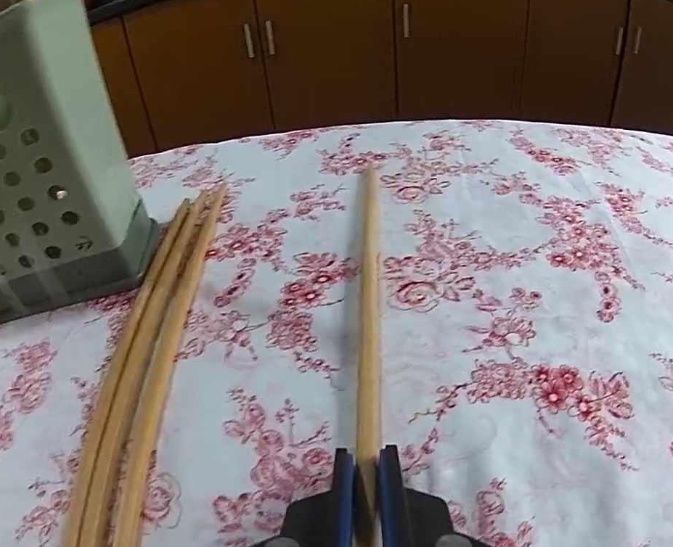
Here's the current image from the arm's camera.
[INFO] closer one (pixel <126, 507>, the green perforated holder at <5, 171>): pixel <126, 507>
[INFO] straight-line distance the floral tablecloth at <622, 316> to pixel <398, 496>: 13.5 cm
[INFO] distance from camera to the floral tablecloth at <622, 316>: 16.1 cm
[INFO] sensor-to-pixel <398, 496> distance: 8.8 cm
